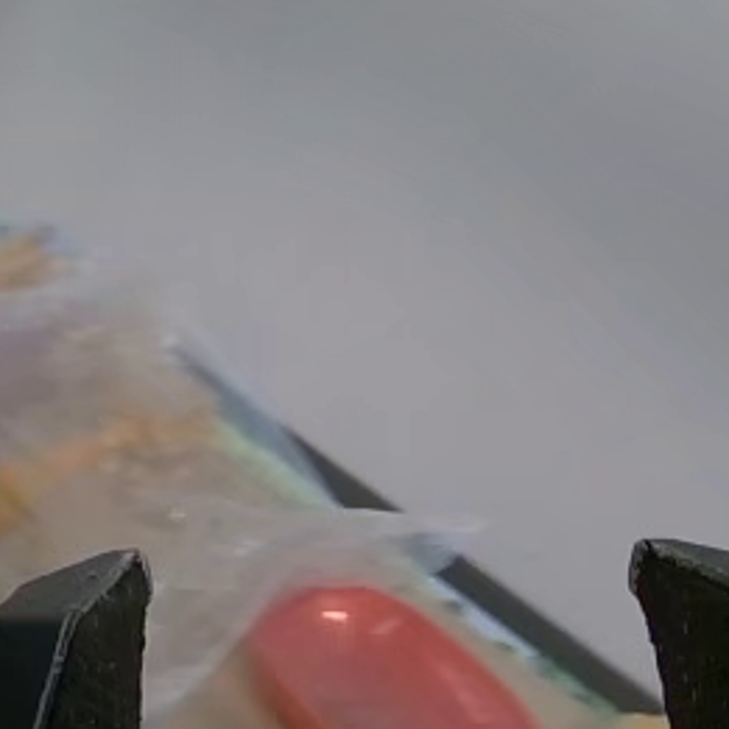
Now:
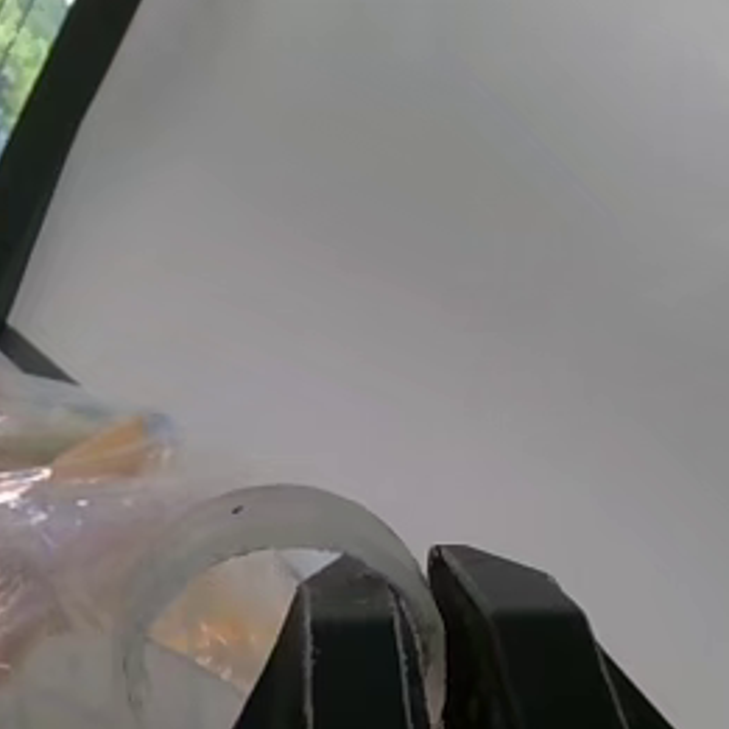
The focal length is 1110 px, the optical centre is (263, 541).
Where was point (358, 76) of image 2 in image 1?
out of view
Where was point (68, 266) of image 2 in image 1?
out of view
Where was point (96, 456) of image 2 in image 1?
out of view
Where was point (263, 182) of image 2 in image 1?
out of view
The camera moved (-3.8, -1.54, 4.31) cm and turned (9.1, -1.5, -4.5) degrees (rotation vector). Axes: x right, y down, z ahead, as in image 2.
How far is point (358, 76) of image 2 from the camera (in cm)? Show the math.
Match in image 1: out of view, so can't triangulate
Depth ≈ 75.3 cm
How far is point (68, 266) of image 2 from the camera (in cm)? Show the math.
Match in image 1: out of view, so can't triangulate
Depth ≈ 87.0 cm
